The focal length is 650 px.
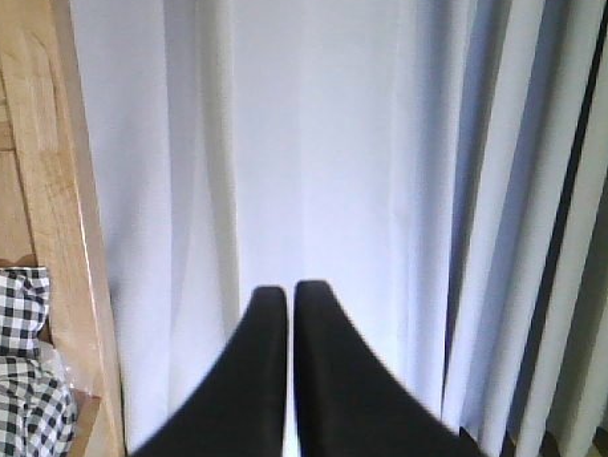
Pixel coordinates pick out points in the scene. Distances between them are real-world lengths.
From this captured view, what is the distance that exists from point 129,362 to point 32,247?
0.762 feet

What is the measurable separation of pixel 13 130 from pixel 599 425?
3.924ft

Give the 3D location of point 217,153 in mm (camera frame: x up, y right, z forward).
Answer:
(90, -105, 787)

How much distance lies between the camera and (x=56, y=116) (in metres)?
0.681

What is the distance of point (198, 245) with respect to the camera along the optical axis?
0.878 metres

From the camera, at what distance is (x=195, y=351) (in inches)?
36.37

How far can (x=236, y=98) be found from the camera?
749mm

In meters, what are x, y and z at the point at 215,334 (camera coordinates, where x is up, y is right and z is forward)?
(-0.142, -0.119, 0.910)

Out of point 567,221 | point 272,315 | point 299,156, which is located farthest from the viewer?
point 567,221

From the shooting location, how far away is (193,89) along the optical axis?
2.654 ft

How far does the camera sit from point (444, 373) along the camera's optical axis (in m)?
1.155

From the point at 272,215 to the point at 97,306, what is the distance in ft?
0.790

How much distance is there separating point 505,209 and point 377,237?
26.8cm

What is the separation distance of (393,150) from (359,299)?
8.42 inches

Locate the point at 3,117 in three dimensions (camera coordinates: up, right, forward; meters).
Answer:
(0.117, -0.318, 0.686)

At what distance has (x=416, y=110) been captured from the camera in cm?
87.3

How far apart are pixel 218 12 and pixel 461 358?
27.49 inches

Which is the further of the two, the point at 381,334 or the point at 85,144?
the point at 381,334

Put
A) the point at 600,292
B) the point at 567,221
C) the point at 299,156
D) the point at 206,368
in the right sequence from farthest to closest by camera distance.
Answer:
the point at 600,292 > the point at 567,221 > the point at 206,368 > the point at 299,156

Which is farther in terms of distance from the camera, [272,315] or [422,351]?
[422,351]

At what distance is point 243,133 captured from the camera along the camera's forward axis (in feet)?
2.530

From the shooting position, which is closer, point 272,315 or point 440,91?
point 272,315

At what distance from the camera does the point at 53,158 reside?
0.704 meters
